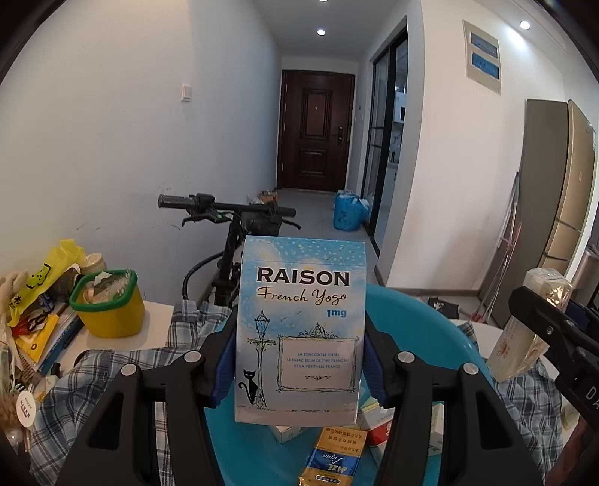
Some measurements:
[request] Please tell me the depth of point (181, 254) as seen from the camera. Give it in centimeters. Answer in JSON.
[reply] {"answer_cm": 111.2}
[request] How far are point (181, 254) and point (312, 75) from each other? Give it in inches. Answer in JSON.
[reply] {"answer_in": 140.6}
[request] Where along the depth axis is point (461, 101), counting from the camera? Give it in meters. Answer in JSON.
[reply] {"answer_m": 0.911}
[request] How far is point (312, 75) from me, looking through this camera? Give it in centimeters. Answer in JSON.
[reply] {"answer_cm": 297.2}
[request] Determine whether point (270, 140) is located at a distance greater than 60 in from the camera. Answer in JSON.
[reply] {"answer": true}
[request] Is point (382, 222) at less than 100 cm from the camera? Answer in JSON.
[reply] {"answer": false}
